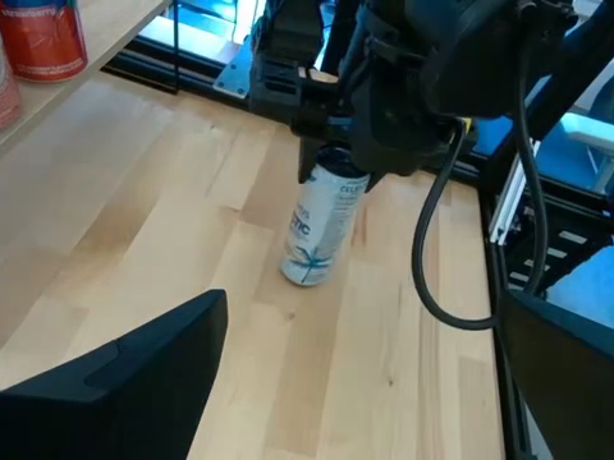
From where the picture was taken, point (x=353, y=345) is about seventeen inches away.
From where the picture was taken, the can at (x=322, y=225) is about fifteen inches away.
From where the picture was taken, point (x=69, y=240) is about seventeen inches away.
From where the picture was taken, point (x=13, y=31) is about twelve inches away.
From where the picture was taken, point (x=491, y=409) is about seventeen inches away.
